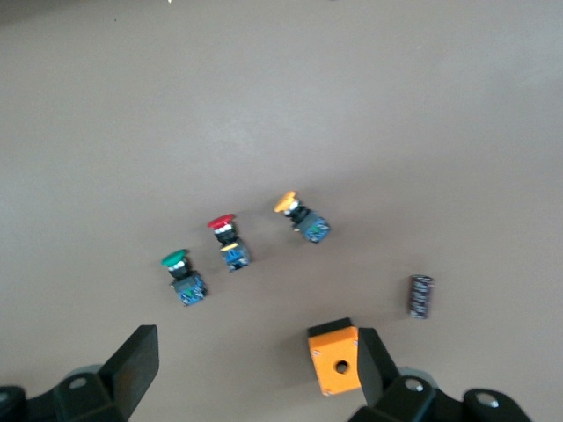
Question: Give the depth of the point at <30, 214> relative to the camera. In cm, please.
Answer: 50.6

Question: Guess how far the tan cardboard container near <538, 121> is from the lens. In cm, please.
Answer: not in view

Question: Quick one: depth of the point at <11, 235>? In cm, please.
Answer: 51.0

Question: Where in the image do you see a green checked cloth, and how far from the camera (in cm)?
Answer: green checked cloth not visible

